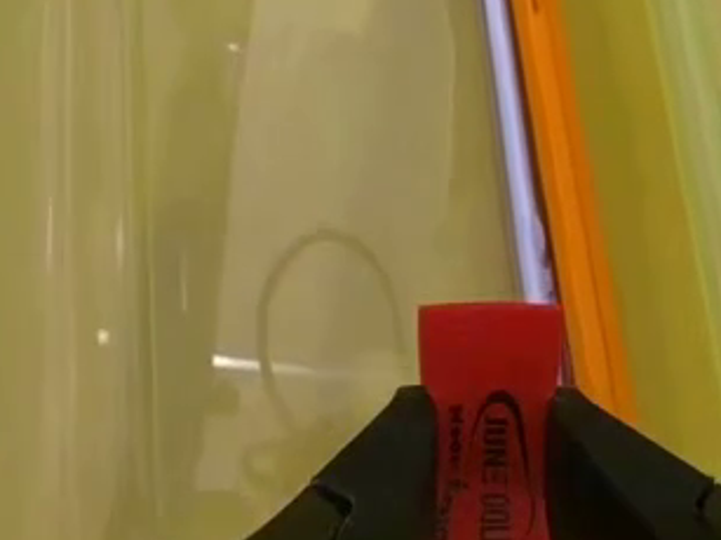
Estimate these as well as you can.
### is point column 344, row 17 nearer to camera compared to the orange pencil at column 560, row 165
No

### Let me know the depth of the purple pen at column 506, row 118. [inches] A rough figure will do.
7

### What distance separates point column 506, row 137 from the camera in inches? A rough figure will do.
7

